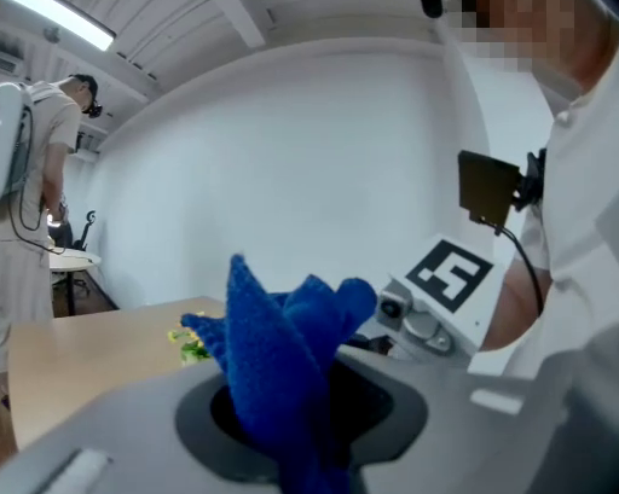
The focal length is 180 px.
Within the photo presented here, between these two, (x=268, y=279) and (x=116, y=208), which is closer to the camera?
(x=268, y=279)

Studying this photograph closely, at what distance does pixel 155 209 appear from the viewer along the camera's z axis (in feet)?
3.87

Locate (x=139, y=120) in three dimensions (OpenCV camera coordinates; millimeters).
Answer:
(-2039, -1648, 1447)

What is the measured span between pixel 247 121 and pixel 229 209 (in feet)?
1.98

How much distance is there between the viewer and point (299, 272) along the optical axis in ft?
2.85

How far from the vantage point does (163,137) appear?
1245 millimetres

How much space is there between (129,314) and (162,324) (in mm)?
158

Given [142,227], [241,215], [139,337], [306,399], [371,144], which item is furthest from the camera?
[142,227]

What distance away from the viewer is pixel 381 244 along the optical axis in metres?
0.79

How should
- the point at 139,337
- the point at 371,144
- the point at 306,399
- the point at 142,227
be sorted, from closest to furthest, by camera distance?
the point at 306,399 < the point at 139,337 < the point at 371,144 < the point at 142,227

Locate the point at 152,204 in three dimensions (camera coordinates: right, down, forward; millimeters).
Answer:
(-1293, -377, 1192)

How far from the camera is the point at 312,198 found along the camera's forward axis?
2.879 ft

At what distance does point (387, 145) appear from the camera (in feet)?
2.64

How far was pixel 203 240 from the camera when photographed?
1028 millimetres

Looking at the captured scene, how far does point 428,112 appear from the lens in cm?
75.8

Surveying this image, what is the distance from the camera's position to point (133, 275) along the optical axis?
3.987ft

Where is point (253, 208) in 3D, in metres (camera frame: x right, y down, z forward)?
(-0.303, -0.214, 0.955)

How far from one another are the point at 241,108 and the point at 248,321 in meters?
1.45

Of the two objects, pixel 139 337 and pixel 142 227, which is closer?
pixel 139 337

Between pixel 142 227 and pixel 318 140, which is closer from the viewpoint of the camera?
pixel 318 140

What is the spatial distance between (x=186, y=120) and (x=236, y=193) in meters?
1.00

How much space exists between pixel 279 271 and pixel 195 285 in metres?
0.62

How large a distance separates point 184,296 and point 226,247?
1.683 ft
